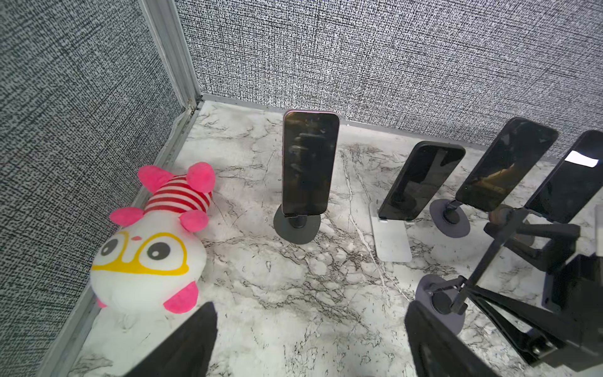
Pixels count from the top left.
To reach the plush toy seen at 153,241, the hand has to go left.
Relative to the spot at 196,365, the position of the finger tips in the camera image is higher.
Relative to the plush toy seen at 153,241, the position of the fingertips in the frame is lower.
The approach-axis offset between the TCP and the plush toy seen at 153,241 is 14.2 centimetres.
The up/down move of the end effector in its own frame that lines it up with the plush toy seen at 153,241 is 7.3 centimetres down.
